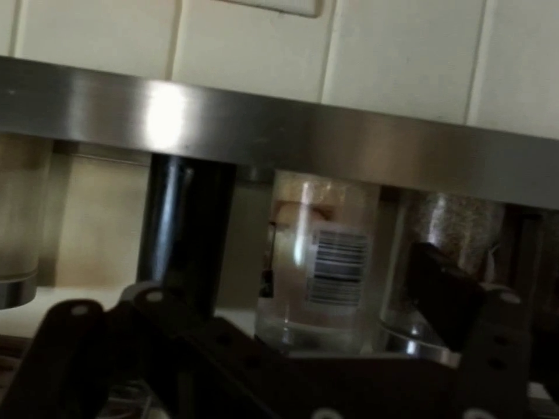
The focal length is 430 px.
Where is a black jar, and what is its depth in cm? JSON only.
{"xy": [188, 233], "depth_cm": 18.6}
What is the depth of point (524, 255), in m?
0.234
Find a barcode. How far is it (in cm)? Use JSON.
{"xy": [337, 256], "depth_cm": 16.4}
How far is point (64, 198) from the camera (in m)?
0.232
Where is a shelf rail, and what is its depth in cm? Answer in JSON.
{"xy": [215, 123], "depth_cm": 14.7}
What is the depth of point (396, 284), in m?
0.198
